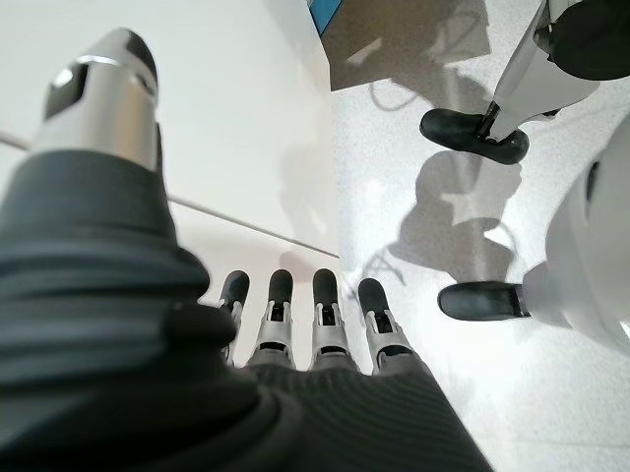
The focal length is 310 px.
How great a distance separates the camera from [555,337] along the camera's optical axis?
0.54 m

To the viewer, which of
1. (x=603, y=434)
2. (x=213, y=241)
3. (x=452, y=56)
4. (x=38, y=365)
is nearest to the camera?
(x=38, y=365)

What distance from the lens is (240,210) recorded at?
0.25 meters

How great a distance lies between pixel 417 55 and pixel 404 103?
0.12m

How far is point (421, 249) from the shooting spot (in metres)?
0.60

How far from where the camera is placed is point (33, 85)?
0.391 ft

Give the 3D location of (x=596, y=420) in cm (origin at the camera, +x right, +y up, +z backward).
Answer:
(47.5, -32.0, -49.6)

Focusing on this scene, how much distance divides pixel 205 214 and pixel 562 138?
0.69 meters

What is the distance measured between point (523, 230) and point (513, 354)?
0.707ft

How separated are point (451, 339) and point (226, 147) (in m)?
0.54

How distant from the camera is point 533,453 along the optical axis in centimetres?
49.9

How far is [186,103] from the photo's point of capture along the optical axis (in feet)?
0.66

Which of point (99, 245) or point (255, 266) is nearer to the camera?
point (99, 245)

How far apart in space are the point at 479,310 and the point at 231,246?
49.6cm

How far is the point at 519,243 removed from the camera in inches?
22.32

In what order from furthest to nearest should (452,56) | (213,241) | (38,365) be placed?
(452,56) → (213,241) → (38,365)

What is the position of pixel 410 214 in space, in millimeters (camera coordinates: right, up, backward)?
(234, 5, -621)

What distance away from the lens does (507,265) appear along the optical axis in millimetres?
564

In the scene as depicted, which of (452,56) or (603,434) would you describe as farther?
(452,56)

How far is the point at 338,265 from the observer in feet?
1.79

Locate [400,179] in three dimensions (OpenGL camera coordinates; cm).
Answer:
(22.0, 7.9, -64.2)

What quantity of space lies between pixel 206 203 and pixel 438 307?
20.55 inches
